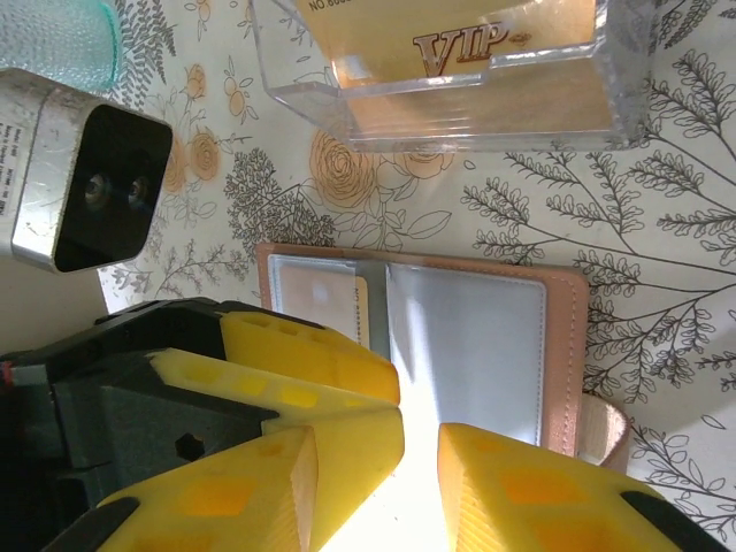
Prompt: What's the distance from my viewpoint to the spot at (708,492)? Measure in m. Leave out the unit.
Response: 0.129

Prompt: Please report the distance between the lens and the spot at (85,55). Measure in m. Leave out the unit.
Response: 0.278

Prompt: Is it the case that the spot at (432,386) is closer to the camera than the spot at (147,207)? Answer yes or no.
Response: No

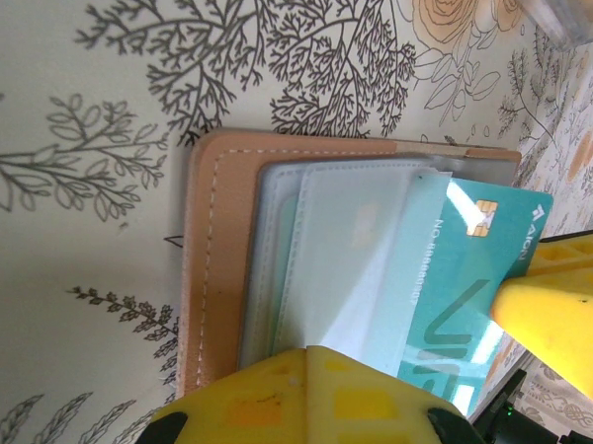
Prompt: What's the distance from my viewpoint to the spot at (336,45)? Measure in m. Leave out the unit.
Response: 0.079

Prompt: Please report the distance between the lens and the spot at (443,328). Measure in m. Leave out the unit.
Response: 0.129

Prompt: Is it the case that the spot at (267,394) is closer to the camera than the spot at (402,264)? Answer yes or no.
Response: Yes

